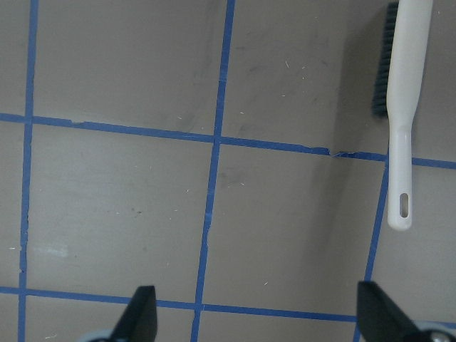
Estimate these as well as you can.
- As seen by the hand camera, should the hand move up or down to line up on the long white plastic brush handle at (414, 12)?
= up
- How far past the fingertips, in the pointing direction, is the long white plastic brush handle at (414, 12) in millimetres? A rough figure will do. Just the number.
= 234
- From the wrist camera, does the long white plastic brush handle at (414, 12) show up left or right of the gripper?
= right
